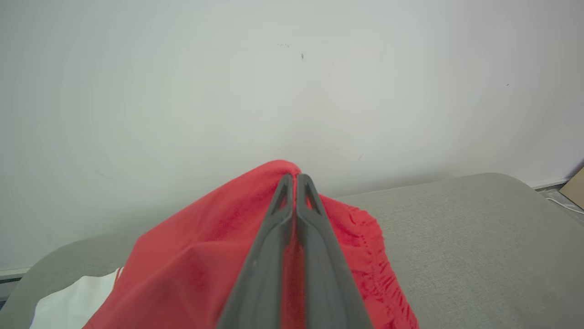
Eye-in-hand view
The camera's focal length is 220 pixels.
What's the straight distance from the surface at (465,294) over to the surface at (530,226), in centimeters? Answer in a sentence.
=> From the surface at (465,294) to the surface at (530,226) it is 25.2 centimeters.
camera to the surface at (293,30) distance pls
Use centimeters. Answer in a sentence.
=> The camera is separated from the surface at (293,30) by 34.9 centimeters.
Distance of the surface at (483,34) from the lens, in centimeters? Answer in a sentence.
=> The distance from the camera to the surface at (483,34) is 41.2 centimeters.
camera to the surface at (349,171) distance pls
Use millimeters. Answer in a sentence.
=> The distance from the camera to the surface at (349,171) is 564 millimeters.
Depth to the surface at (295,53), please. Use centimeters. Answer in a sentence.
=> Measured from the camera, the surface at (295,53) is 37.0 centimeters away.
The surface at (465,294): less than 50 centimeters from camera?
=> Yes
